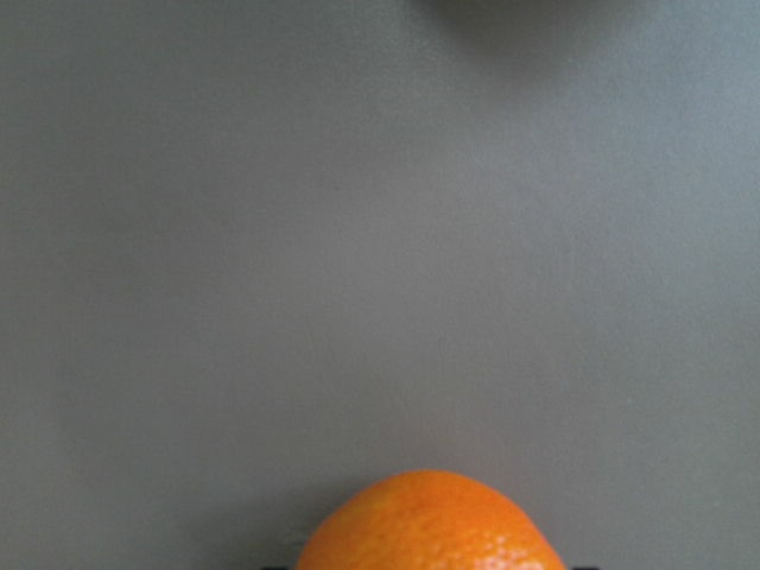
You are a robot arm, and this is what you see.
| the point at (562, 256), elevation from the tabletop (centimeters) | 0 |
